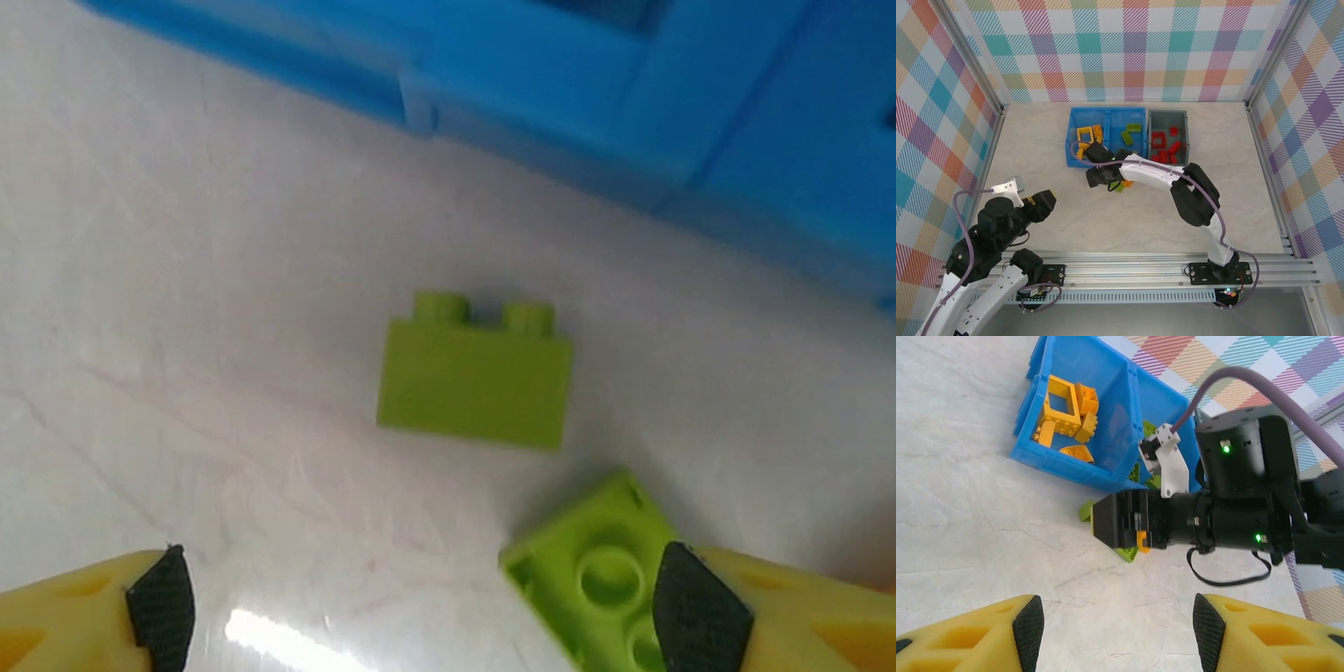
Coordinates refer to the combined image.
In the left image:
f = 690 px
<question>The gripper must shift which way to line up with the blue bin seen at 559,65, left or right?</question>
<answer>right</answer>
<question>Is the gripper going to be short of the blue bin seen at 559,65 even after moving 5 cm in the direction it points?</question>
<answer>no</answer>
<question>how far forward along the gripper's pointing direction is the green brick seen at 476,372 relative to the finger tips
No need to be exact.</question>
<answer>3 cm</answer>
<question>Estimate how far the green brick seen at 476,372 sits to the left or right of the gripper tips. No need to be exact.</question>
<answer>right: 1 cm</answer>
